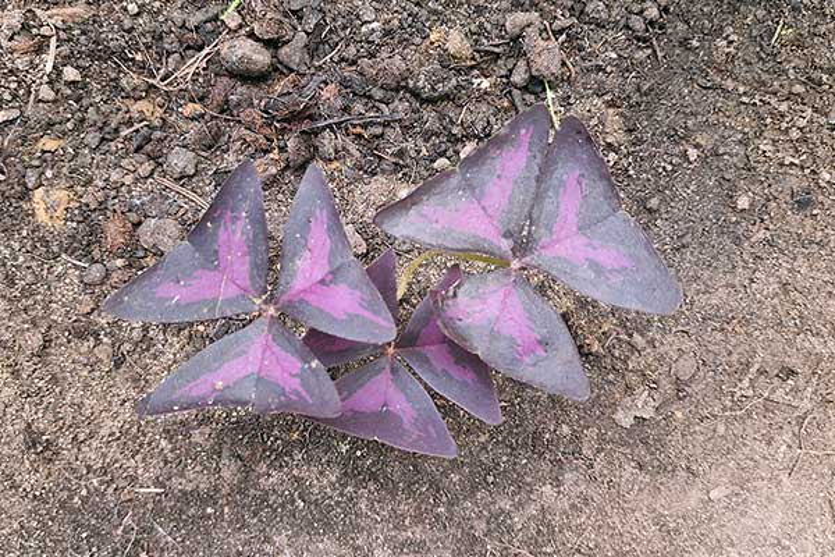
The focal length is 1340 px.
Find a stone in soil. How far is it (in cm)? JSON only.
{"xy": [542, 56], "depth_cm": 39.0}
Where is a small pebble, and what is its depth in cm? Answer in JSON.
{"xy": [245, 57], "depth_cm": 38.5}
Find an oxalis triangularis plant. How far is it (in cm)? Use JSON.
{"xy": [355, 305], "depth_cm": 31.2}
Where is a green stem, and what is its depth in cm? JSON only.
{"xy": [447, 254], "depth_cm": 34.4}
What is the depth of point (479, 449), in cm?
36.3
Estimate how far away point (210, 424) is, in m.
0.362
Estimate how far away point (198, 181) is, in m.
0.384
